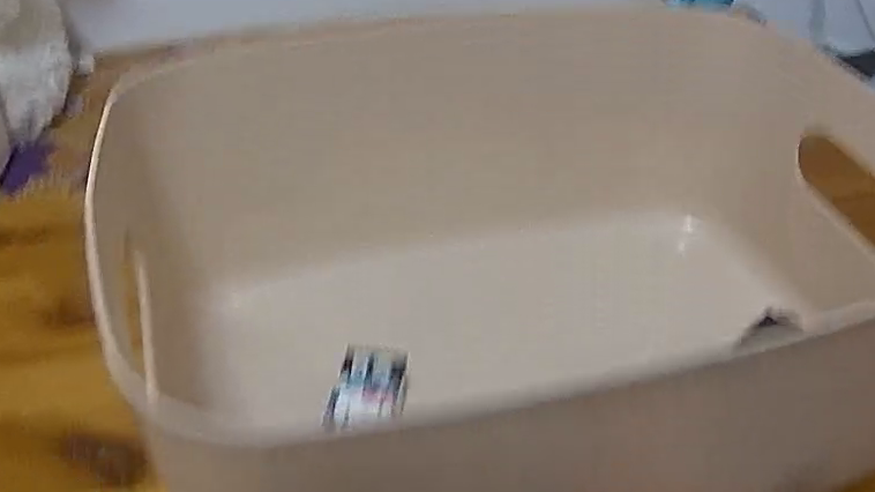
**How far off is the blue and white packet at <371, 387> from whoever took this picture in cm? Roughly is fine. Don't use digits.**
Thirty-one centimetres

